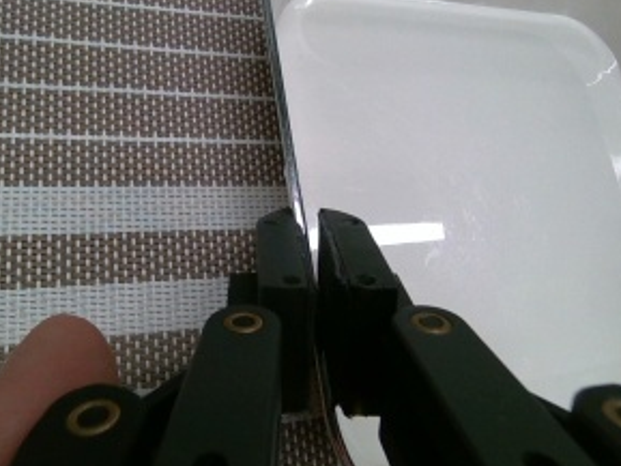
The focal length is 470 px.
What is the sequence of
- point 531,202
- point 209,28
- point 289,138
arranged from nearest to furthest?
point 289,138 → point 209,28 → point 531,202

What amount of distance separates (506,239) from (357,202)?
0.161 feet

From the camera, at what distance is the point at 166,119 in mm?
115

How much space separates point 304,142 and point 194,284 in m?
0.046

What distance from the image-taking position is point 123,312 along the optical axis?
100mm

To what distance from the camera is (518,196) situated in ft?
0.485

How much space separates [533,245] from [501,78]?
0.057 m

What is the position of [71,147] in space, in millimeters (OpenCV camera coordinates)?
(-56, -20, 104)

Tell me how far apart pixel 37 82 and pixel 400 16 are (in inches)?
4.33

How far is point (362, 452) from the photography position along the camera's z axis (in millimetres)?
104

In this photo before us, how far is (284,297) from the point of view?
6.6 centimetres

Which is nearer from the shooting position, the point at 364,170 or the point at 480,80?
the point at 364,170

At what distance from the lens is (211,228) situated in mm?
112

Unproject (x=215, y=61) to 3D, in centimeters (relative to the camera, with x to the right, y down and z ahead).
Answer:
(-2.6, -4.7, 12.4)

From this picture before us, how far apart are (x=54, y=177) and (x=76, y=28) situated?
0.133ft

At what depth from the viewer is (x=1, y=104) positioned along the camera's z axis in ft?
0.330

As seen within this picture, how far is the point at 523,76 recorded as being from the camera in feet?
0.545

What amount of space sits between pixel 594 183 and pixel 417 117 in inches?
2.73

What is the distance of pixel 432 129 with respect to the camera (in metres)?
0.141

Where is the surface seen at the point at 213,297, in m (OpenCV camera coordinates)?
(-0.023, 0.015, 0.108)

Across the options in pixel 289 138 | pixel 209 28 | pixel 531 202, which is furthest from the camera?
pixel 531 202

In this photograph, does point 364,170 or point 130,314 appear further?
point 364,170

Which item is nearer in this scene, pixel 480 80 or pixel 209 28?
pixel 209 28
